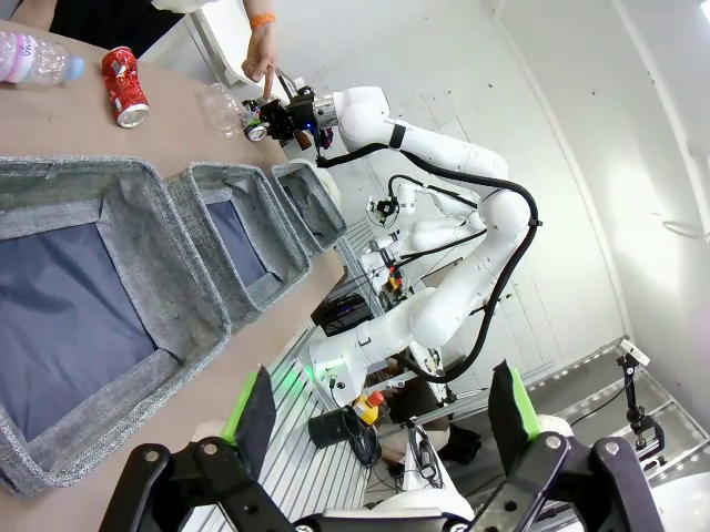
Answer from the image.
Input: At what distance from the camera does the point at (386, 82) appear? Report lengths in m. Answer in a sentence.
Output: Seen from the camera, the point at (386, 82) lies at a depth of 3.41 meters.
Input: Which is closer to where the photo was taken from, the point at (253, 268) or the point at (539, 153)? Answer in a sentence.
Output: In the comparison between the point at (253, 268) and the point at (539, 153), the closer to the camera is the point at (253, 268).
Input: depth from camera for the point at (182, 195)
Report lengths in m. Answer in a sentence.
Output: Looking through the camera, the point at (182, 195) is about 0.47 meters away.
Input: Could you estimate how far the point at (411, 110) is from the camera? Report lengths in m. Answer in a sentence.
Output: The camera depth at the point at (411, 110) is 3.44 meters.
